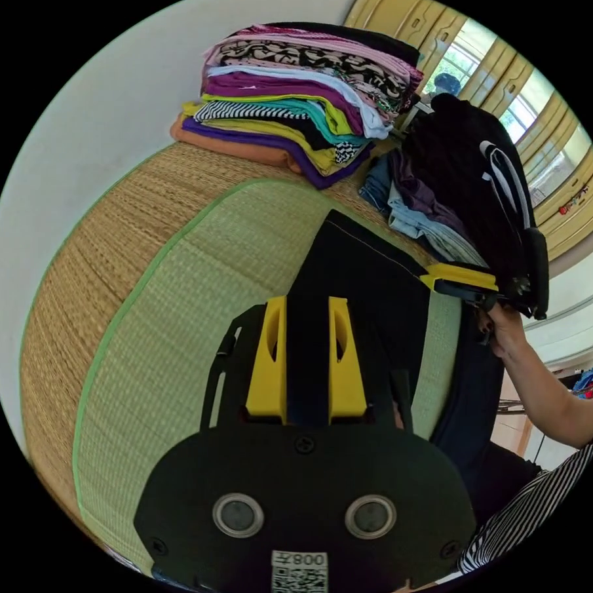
farther object (point (176, 426) | point (367, 267)):
point (367, 267)
measured depth of point (428, 331):
28.3 cm
point (367, 291) depth:
27.8 cm
point (428, 331) → point (346, 287) length:
18.5 cm
point (440, 329) depth from viewpoint:
29.0 cm
Euclidean point (176, 426)–point (367, 291):
33.8 cm
camera-to-point (346, 287) distance:
27.3 cm
distance from camera to point (257, 257):
27.5 cm
